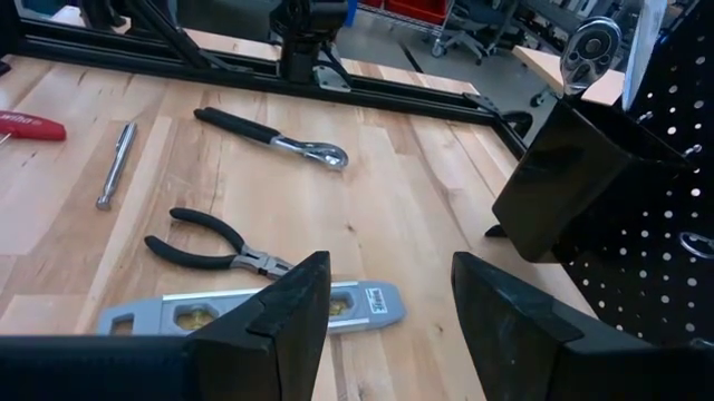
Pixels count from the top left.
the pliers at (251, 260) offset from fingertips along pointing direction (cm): 18
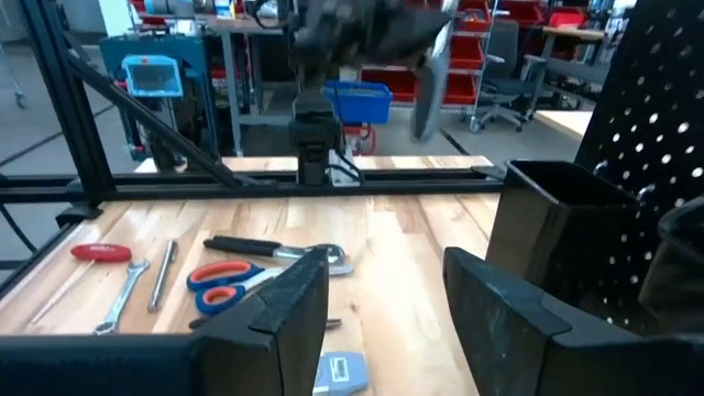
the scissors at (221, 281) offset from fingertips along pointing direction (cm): 27
